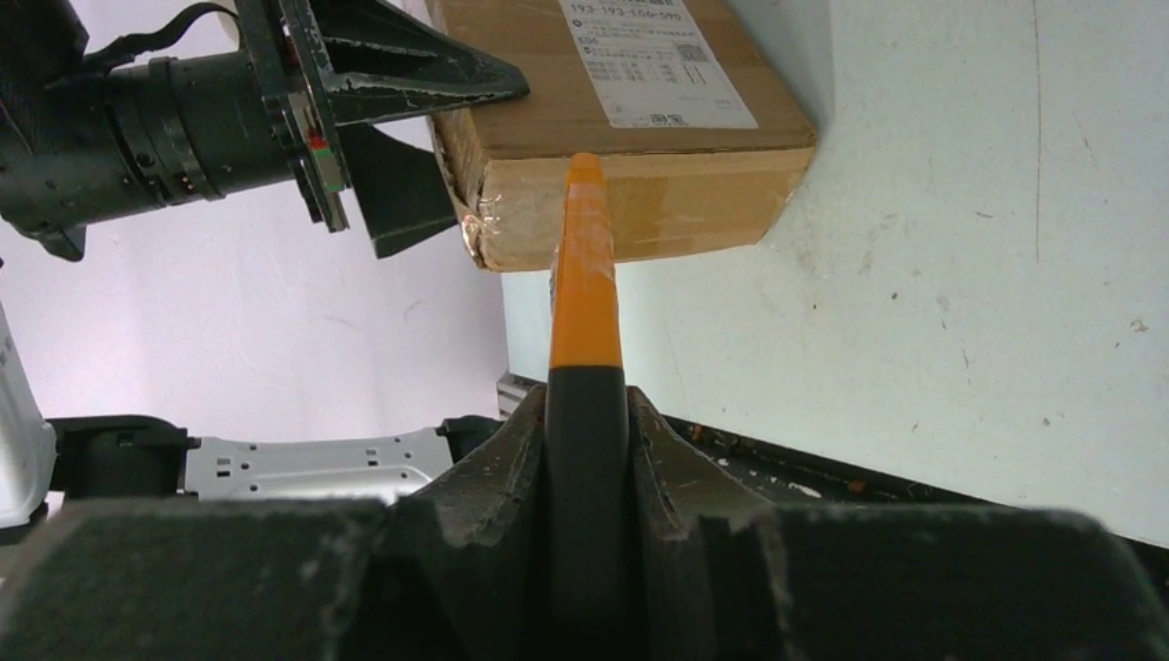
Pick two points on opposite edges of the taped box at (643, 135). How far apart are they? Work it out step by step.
Actual size: about 18.4 cm
Endpoints: (434, 135), (815, 135)
Apparent size = 815 - 434 = 381 px
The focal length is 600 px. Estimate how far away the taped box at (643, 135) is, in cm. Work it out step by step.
Depth = focal length * actual size / apparent size = 600 * 18.4 / 381 = 29.0 cm
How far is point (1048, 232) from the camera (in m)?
0.21
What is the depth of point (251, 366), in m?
0.75
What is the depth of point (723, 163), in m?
0.27
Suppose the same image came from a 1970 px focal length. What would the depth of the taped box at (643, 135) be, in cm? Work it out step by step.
Depth = focal length * actual size / apparent size = 1970 * 18.4 / 381 = 95.1 cm
